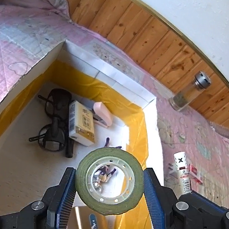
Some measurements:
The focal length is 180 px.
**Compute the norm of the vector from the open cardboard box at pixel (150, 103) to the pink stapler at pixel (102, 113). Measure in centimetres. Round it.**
Around 11 centimetres, point to point.

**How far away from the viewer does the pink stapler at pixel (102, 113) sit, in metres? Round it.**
About 0.37 metres from the camera.

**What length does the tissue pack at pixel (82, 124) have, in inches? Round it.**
Looks like 3 inches.

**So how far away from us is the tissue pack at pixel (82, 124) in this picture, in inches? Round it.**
That's 13 inches.

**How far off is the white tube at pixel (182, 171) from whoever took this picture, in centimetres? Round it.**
Close to 14 centimetres.

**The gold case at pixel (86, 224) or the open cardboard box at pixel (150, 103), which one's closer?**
The gold case is nearer the lens.

